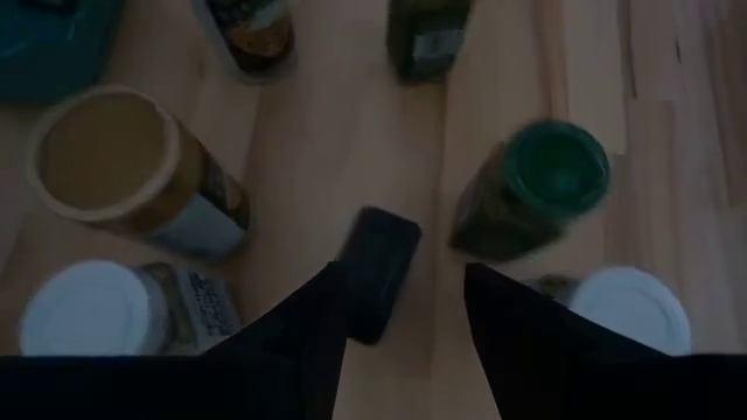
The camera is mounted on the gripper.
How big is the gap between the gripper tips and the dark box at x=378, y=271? Approximately 2 inches
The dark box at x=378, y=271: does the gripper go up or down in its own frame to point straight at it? Down
